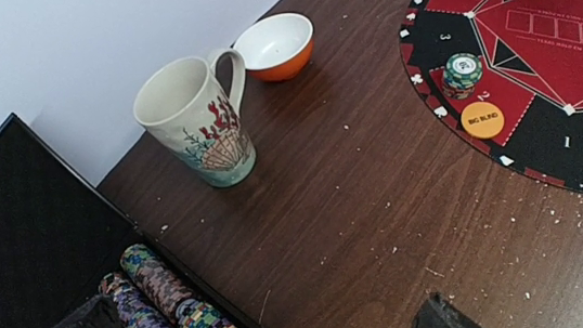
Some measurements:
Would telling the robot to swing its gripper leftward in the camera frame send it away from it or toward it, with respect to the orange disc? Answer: away from it
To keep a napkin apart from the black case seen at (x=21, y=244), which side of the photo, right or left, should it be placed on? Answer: right
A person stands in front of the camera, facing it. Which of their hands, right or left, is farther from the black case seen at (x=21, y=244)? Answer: left
